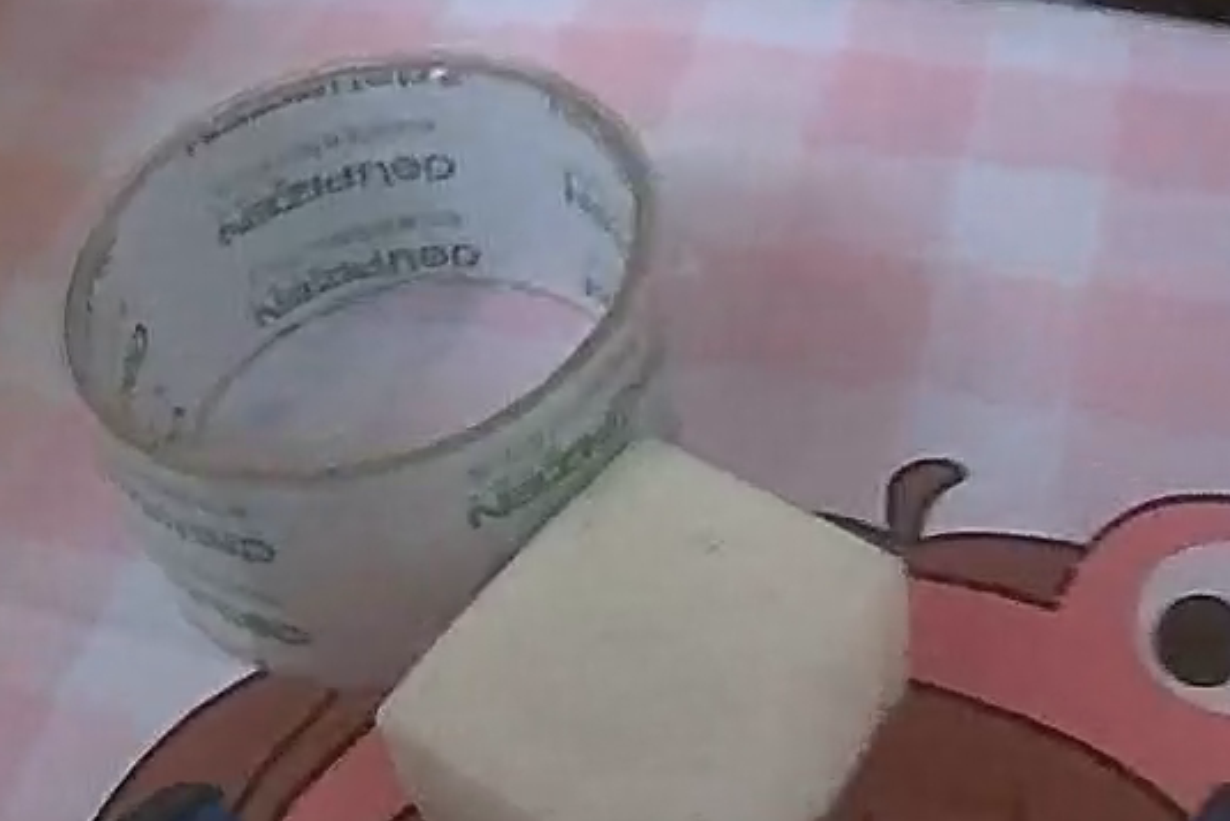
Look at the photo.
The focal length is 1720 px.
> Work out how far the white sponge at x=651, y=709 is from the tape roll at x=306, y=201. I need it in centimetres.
Between the white sponge at x=651, y=709 and the tape roll at x=306, y=201, the distance is 11.1 cm.
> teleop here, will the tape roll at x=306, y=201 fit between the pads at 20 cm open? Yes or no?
Yes.
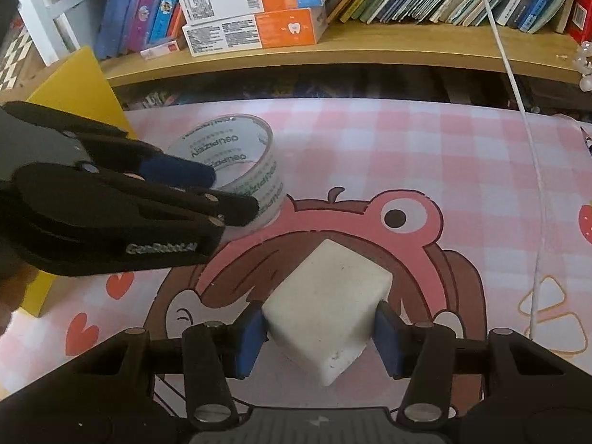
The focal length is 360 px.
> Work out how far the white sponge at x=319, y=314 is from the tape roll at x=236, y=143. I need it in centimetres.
Between the white sponge at x=319, y=314 and the tape roll at x=236, y=143, the distance is 17.5 cm.
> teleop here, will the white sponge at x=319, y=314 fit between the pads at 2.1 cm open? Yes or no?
No.
